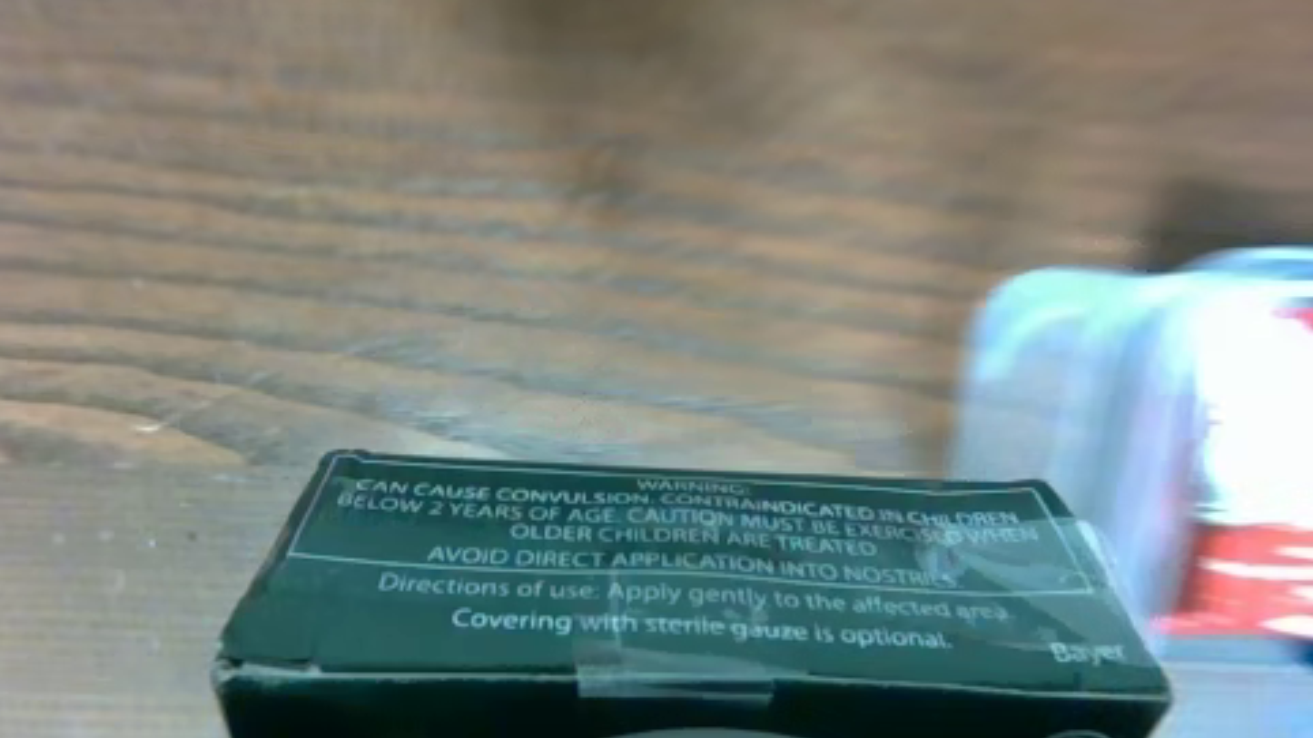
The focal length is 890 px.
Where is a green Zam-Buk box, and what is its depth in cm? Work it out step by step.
Position in the image: (641, 703)
Endpoints: (222, 695), (1167, 695)
Apparent span = 1167 - 222 = 945 px
Real span ≈ 6.2 cm
Distance = focal length × real span / apparent span = 890 × 6.2 / 945 = 5.8 cm
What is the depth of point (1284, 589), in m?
0.216
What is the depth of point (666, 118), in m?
0.218
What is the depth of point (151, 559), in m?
0.239
